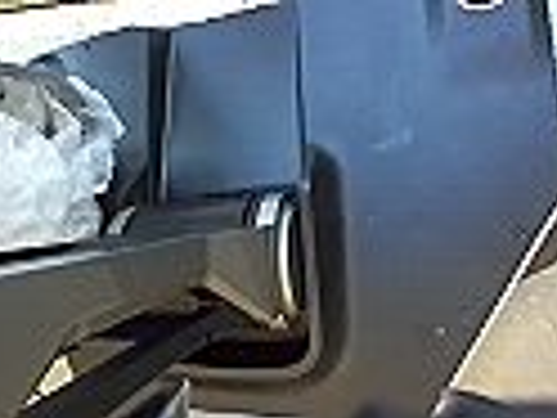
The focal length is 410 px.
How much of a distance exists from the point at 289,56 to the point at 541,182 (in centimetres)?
26.8

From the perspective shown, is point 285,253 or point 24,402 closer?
point 24,402

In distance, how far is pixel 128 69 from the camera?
490 mm

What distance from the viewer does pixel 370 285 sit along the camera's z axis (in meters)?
0.381

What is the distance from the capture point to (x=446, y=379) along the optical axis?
0.363m

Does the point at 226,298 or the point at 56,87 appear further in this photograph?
the point at 56,87

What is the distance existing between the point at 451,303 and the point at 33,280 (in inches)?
13.15

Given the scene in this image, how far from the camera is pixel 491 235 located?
0.363 metres

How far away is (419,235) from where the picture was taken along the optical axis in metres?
0.376

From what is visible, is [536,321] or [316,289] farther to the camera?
[536,321]

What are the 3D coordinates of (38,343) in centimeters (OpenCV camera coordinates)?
(-9.1, 5.1, 14.9)

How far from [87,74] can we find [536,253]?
527 millimetres

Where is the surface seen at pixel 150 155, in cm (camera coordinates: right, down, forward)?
(-15.2, -6.4, 47.7)

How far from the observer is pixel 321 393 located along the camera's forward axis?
38.7 centimetres

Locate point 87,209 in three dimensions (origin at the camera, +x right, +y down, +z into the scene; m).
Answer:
(-0.186, 0.000, 0.387)

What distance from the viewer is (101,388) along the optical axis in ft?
0.604

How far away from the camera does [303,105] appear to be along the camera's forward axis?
41.3 cm

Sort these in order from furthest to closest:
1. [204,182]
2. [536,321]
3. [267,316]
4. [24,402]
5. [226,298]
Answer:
1. [536,321]
2. [204,182]
3. [267,316]
4. [226,298]
5. [24,402]

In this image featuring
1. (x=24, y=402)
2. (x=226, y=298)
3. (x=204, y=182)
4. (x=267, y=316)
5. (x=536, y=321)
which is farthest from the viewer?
(x=536, y=321)

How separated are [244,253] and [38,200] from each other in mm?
170

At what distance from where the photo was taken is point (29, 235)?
0.316 meters

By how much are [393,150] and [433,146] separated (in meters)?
0.035

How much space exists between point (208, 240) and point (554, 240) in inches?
12.20
